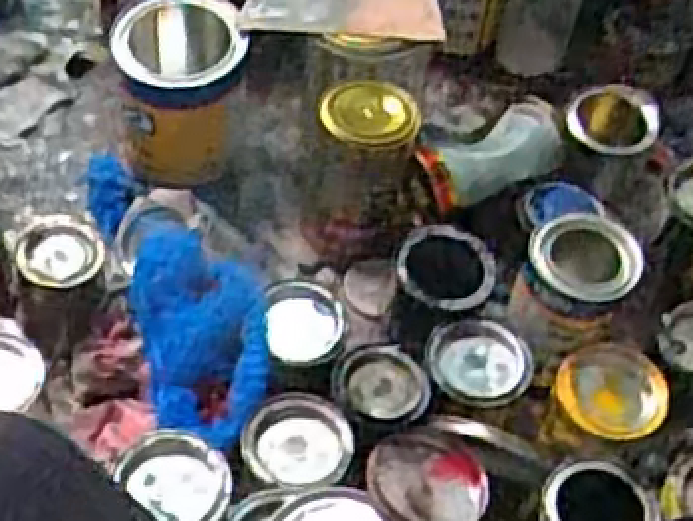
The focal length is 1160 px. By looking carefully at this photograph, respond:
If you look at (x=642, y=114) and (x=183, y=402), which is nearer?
(x=183, y=402)

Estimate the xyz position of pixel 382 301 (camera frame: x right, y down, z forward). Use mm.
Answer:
(27, 32, 904)

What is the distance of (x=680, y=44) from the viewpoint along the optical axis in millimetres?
1081

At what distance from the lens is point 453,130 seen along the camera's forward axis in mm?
1031

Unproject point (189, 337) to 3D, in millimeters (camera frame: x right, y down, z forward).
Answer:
(-110, 54, 811)

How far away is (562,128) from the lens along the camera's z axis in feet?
3.13

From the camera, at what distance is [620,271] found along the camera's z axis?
820 millimetres

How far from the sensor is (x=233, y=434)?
771mm

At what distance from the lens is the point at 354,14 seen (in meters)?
0.92

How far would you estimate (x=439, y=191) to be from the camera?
3.096ft

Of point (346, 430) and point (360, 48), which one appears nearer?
point (346, 430)

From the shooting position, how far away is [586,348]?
833mm

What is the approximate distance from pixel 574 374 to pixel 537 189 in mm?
165

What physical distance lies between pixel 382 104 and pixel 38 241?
0.888 feet

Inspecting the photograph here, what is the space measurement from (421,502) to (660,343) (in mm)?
221

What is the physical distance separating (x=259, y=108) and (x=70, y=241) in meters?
0.24

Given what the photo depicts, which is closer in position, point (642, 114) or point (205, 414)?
point (205, 414)

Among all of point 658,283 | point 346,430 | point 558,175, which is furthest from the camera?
point 558,175

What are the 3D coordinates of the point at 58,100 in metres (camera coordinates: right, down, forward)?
(-0.255, -0.142, 1.017)

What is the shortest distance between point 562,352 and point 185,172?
0.34 metres

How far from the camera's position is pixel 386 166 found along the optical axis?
917 millimetres

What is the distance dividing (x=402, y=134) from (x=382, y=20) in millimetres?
122

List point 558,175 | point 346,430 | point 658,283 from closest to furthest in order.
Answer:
point 346,430, point 658,283, point 558,175
